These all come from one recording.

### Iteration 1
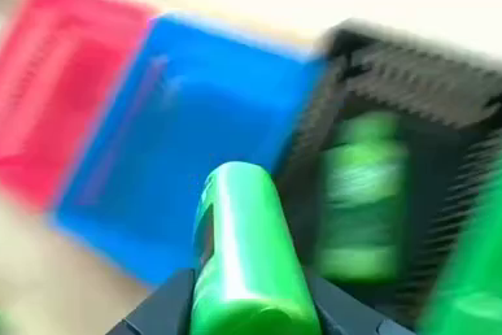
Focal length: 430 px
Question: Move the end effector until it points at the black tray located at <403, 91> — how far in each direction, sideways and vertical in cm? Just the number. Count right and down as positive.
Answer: 10.6, -4.0

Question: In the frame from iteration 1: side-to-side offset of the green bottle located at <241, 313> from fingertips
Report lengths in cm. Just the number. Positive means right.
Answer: -0.5


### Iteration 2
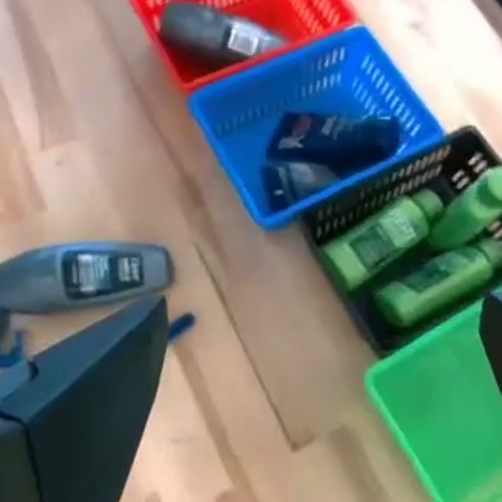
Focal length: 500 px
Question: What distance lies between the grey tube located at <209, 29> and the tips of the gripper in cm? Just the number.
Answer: 34.4

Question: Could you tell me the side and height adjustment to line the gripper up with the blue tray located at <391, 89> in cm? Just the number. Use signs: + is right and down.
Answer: 6.7, -2.9

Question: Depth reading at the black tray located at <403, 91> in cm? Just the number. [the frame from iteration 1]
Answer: 25.0

